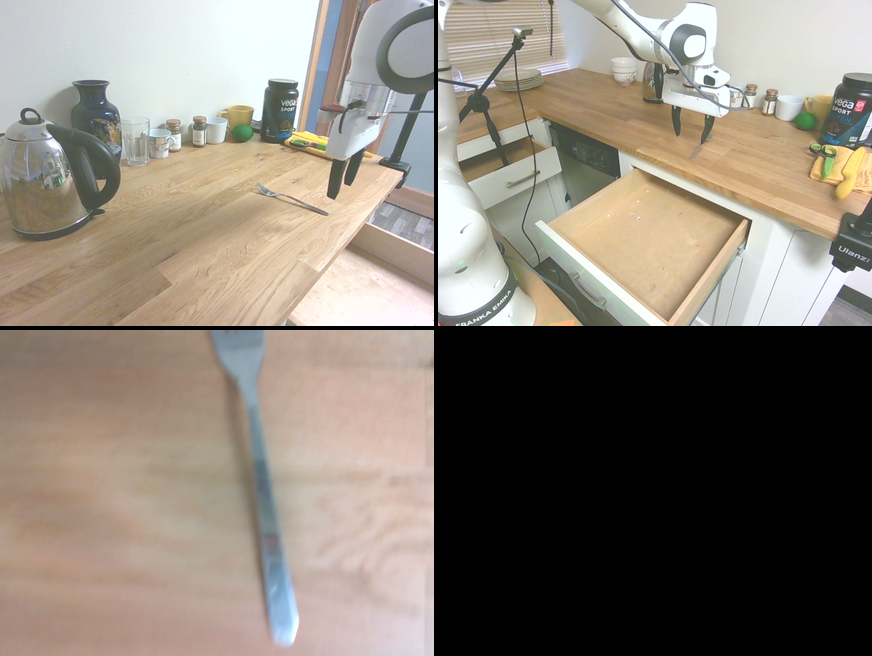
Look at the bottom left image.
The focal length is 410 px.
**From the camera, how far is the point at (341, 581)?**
about 22.4 cm

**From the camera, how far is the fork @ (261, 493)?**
about 22.6 cm

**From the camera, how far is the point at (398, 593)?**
about 22.3 cm

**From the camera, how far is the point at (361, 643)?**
about 22.1 cm

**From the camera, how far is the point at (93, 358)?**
about 23.3 cm

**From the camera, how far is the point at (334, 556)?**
about 22.5 cm

